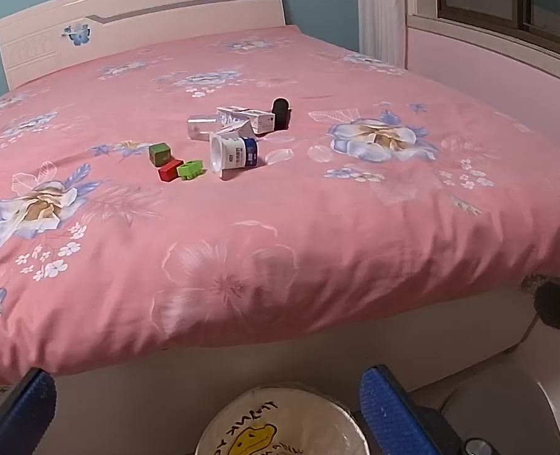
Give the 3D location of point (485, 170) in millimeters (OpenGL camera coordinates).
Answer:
(347, 101, -565)

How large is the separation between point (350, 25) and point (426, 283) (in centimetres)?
242.9

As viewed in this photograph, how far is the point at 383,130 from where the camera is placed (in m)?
0.69

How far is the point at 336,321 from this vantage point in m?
0.42

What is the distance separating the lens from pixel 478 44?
1.52 m

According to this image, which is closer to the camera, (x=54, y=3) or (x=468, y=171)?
(x=468, y=171)

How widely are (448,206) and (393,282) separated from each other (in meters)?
0.13

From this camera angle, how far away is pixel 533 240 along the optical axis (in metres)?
0.46

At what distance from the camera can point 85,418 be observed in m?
0.51

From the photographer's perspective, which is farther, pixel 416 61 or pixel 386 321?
pixel 416 61

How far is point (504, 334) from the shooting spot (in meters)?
0.77

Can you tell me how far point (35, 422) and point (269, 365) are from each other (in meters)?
0.49

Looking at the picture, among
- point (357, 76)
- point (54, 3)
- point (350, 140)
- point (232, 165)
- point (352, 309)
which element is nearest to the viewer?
point (352, 309)

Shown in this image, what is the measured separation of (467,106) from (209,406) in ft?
2.88

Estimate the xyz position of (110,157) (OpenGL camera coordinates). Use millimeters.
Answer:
(-307, 135, -645)

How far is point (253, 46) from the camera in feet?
5.52

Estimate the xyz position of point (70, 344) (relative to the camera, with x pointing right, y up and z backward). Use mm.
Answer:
(-207, -115, -324)

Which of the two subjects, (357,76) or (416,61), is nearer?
(357,76)

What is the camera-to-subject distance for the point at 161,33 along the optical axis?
2.00 metres

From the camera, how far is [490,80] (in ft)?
4.97

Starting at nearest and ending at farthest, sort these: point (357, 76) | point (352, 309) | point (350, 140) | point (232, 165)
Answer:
point (352, 309), point (232, 165), point (350, 140), point (357, 76)

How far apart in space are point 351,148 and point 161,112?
1.648 ft

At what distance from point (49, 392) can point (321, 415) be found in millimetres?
518
